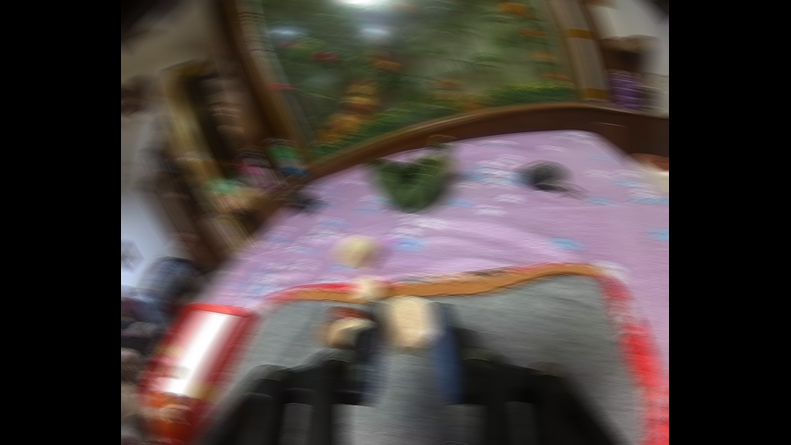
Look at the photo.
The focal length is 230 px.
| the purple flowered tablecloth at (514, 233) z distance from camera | 21.2 cm |
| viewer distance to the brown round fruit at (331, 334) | 16.6 cm |
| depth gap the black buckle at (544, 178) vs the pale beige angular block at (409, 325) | 15.0 cm |
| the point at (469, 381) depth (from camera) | 6.1 cm |
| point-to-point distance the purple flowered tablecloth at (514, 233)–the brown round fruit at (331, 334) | 19.7 cm |
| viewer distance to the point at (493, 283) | 16.1 cm |
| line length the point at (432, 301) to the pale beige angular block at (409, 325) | 7.8 cm |
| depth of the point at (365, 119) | 125.6 cm |
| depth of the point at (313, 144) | 144.4 cm |
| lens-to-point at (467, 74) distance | 100.7 cm |
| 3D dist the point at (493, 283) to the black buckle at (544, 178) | 18.4 cm |
